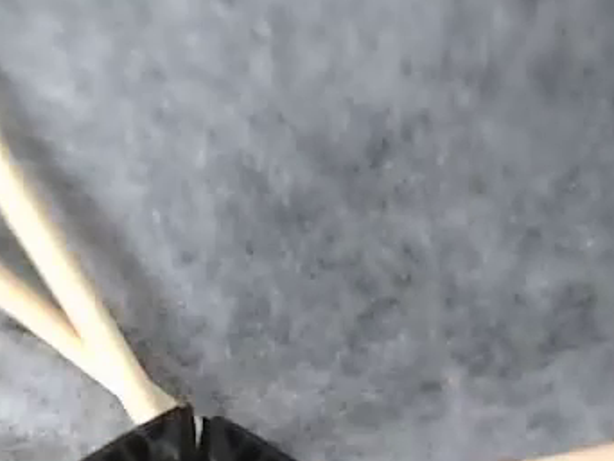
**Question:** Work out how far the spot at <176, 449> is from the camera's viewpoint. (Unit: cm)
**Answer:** 12 centimetres

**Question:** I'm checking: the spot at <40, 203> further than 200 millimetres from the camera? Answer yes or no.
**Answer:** no

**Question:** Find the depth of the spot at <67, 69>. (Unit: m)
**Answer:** 0.13 metres

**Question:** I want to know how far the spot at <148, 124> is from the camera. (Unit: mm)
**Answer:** 131 millimetres

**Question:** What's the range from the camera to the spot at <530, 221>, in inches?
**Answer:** 5 inches

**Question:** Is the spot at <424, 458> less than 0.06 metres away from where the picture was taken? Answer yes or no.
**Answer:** no

